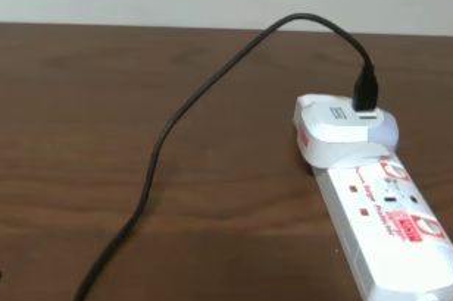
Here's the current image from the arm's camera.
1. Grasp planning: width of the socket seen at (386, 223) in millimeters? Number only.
62
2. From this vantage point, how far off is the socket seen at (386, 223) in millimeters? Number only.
298
